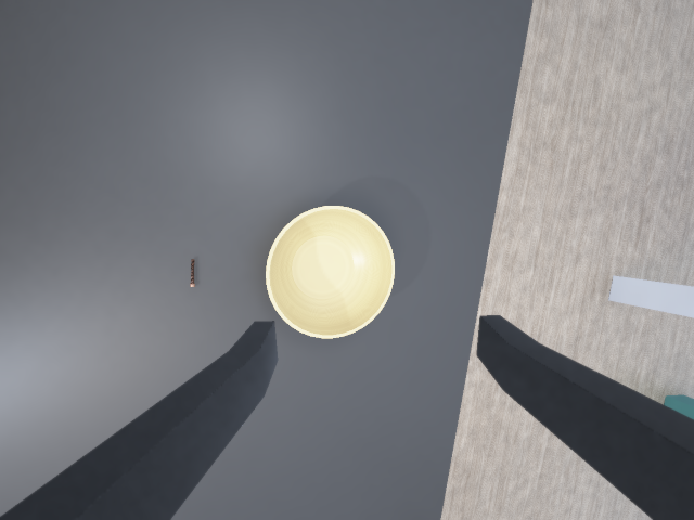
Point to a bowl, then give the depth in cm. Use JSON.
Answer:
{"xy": [330, 272], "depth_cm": 31.6}

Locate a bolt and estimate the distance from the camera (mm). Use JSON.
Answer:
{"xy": [192, 273], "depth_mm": 275}

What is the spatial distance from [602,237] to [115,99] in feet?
6.266

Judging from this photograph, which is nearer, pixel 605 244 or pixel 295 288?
pixel 295 288

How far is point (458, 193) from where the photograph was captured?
361 mm

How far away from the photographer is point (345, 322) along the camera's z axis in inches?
11.86

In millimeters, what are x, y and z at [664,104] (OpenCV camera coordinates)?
(1595, -783, 1550)

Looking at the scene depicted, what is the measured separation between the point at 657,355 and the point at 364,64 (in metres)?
2.406

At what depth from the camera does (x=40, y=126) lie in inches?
9.19

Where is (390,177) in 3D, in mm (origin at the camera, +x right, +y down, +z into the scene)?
(47, -89, 331)

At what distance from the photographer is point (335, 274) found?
12.54 inches

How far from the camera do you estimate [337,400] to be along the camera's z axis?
33.9 cm

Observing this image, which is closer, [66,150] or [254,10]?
[66,150]

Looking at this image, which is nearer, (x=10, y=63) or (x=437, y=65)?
(x=10, y=63)

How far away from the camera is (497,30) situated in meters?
0.355

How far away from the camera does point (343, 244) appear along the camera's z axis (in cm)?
31.7

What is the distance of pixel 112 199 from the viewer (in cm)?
25.3

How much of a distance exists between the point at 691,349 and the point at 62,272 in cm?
288.4

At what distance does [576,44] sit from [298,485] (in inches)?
72.81
